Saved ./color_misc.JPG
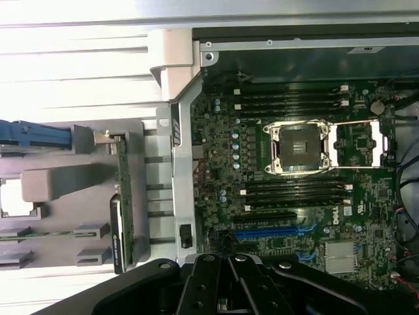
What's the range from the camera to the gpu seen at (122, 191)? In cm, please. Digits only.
29.8

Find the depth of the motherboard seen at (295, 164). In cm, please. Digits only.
36.2

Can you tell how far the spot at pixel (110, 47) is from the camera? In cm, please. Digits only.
36.9

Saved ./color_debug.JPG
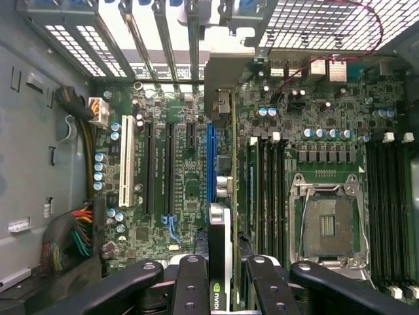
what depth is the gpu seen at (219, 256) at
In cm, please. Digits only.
12.4

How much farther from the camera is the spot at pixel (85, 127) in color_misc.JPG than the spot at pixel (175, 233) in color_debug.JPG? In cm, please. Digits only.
10.9

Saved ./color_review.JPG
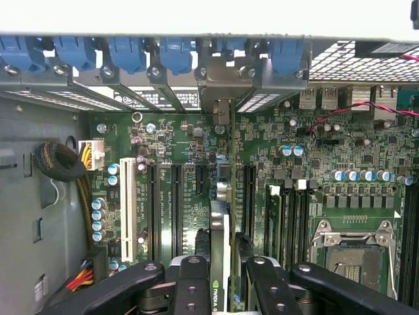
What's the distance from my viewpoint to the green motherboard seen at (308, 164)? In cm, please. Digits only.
22.2

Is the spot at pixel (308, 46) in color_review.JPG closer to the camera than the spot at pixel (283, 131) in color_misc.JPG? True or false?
true

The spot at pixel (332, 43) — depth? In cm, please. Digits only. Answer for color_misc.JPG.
21.2

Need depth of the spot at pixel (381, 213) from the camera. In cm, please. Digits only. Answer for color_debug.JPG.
25.7

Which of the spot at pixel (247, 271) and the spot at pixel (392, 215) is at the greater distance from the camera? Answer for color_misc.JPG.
spot at pixel (392, 215)

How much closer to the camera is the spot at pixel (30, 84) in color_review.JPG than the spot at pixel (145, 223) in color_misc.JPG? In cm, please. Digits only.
26.6

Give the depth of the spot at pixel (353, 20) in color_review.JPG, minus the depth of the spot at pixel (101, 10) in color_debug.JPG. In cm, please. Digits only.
-8.7

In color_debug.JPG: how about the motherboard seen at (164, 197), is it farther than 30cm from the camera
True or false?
false

